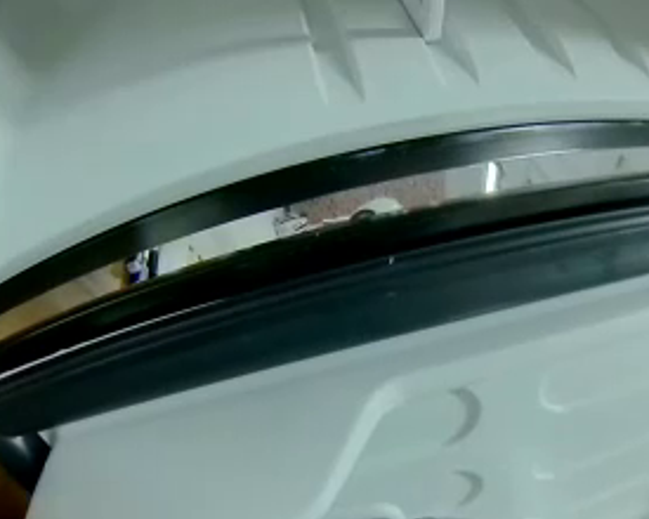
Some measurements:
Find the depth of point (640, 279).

Approx. 9.5 centimeters.

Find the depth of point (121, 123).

Approx. 13.2 centimeters.

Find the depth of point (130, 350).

Approx. 10.9 centimeters.

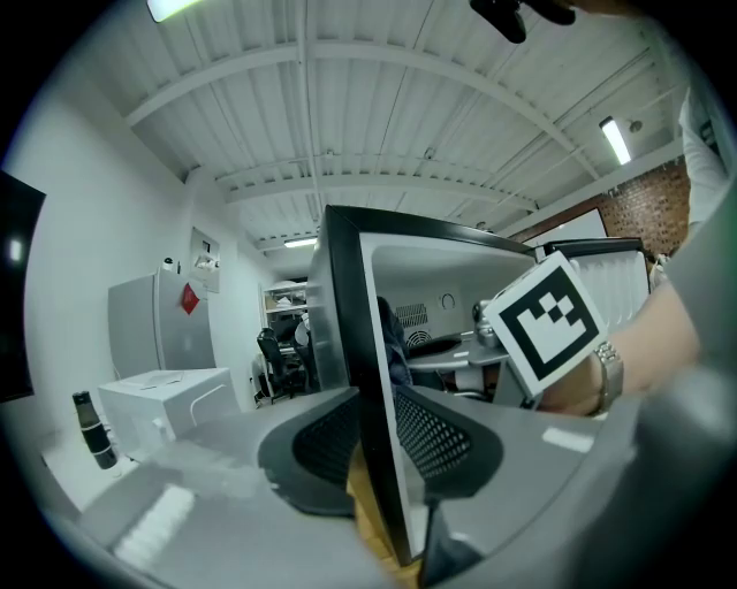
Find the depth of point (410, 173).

Approx. 205.2 centimeters.

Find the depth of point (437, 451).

Approx. 6.7 centimeters.

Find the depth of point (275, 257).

Approx. 357.7 centimeters.

